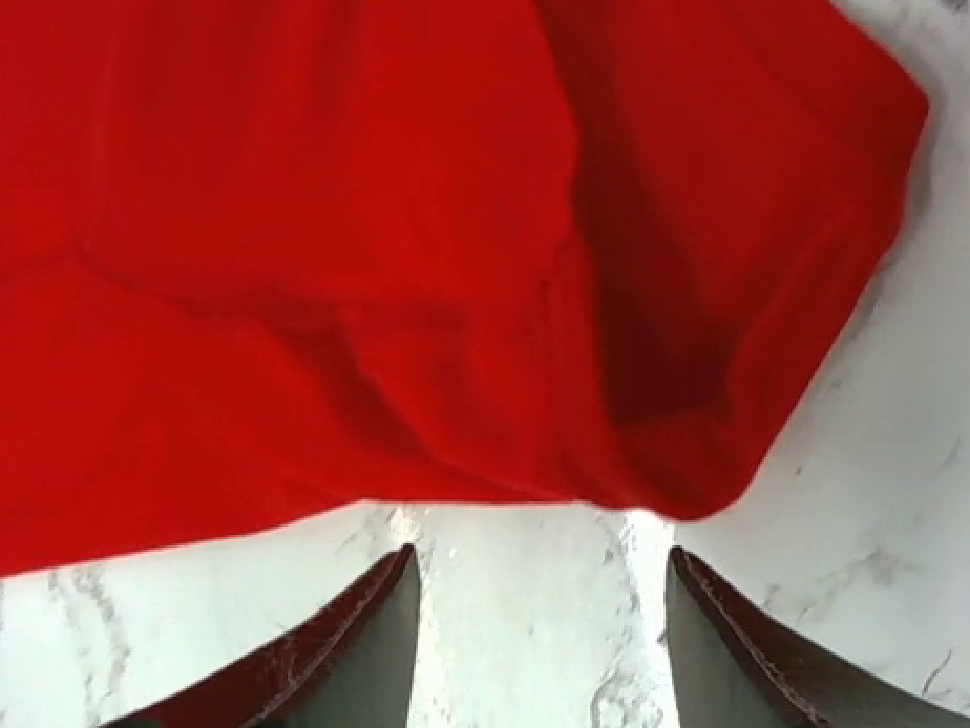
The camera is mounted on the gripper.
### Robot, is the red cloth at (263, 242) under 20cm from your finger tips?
yes

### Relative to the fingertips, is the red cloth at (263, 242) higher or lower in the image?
higher

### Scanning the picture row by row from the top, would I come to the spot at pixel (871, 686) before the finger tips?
no

